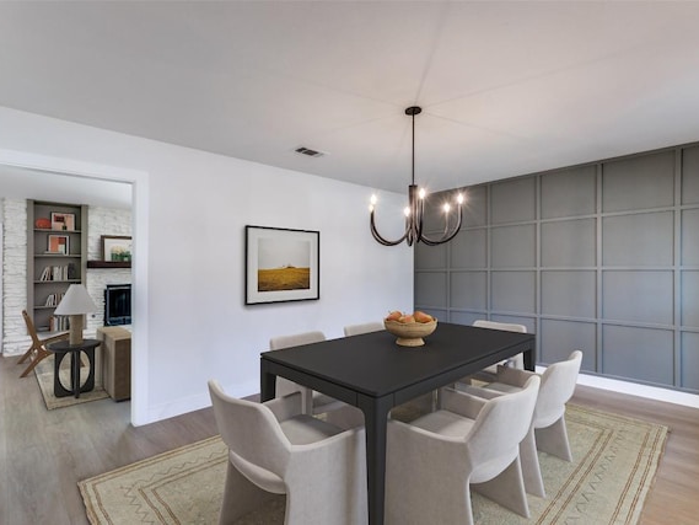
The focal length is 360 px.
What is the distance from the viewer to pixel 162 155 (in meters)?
3.12

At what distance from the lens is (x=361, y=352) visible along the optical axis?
2280 mm

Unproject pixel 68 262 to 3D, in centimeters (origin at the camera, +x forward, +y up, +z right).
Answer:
(614, 0, -488)

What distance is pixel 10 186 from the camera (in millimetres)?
4679

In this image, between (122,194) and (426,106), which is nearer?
(426,106)

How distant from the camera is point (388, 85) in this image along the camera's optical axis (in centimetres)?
215

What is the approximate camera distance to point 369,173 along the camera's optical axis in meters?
4.22

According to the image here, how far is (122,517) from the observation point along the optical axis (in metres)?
1.87

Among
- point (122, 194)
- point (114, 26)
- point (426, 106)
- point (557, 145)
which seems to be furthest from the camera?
point (122, 194)

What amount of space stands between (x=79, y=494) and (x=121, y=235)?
18.1 feet

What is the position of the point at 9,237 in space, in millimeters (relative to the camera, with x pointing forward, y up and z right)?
(5447, 380, -5257)

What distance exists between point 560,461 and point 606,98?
94.8 inches

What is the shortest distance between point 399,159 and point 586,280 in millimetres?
2489

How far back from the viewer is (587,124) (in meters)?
2.82

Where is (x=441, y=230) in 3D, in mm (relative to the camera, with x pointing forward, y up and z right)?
(5408, 477, 1369)

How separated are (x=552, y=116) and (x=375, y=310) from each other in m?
3.14

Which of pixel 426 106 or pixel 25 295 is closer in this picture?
pixel 426 106

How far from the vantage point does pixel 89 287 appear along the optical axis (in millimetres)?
6129

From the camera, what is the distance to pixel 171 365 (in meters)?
3.17

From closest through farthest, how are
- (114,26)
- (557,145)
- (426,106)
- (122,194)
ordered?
(114,26), (426,106), (557,145), (122,194)

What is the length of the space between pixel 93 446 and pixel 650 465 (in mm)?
3846

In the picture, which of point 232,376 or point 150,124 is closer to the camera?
point 150,124

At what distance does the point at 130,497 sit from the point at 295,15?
266 centimetres
